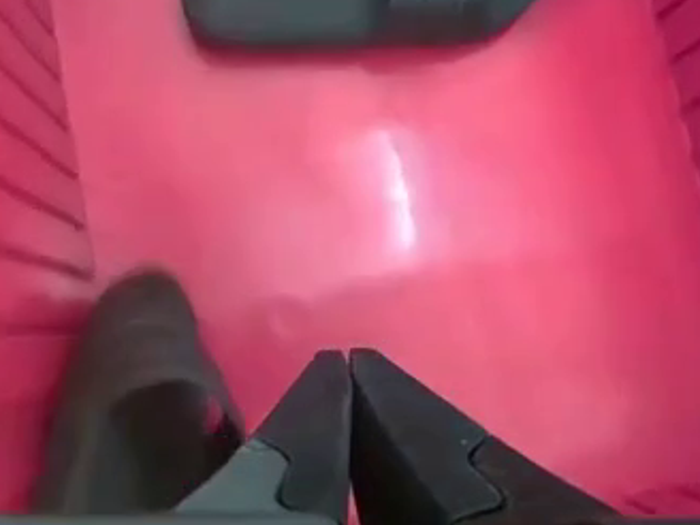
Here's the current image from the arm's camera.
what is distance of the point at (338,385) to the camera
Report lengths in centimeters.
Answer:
Roughly 9.1 cm from the viewpoint.
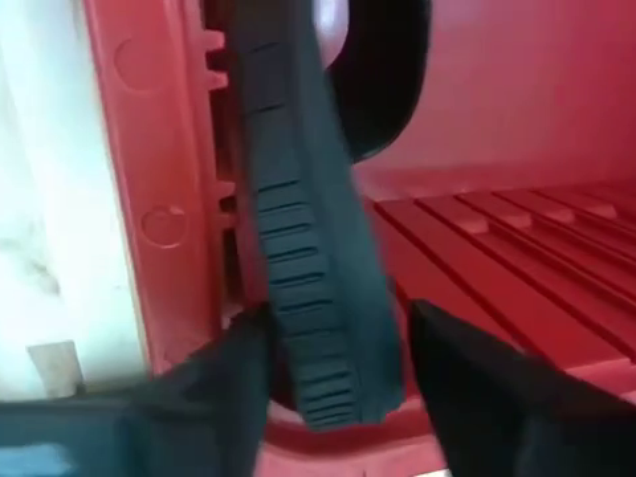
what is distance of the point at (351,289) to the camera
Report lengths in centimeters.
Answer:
Roughly 10.0 cm from the viewpoint.
